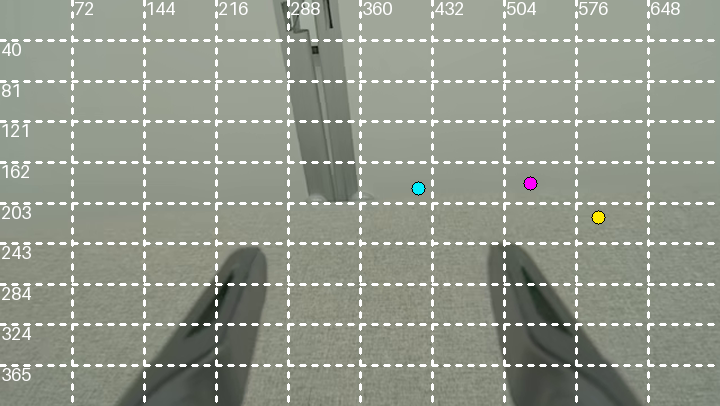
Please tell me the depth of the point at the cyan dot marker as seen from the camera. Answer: 77.8 cm
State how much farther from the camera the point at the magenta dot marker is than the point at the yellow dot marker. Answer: 34.7 cm
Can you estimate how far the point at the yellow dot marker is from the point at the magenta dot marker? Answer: 35.3 cm
